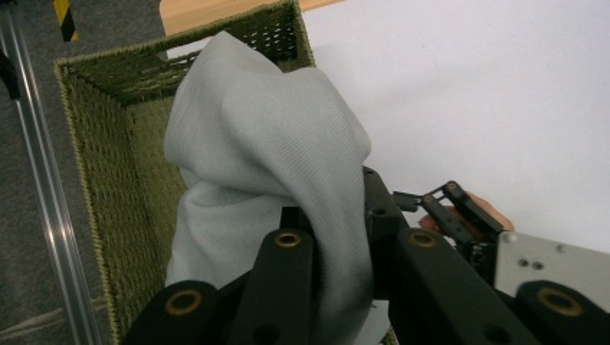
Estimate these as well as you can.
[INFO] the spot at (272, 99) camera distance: 8.4 cm.
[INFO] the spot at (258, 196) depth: 11.6 cm.
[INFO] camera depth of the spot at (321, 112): 8.1 cm.
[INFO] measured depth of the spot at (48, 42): 111.7 cm.
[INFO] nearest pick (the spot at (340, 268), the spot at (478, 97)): The spot at (340, 268).
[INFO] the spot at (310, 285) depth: 6.0 cm.
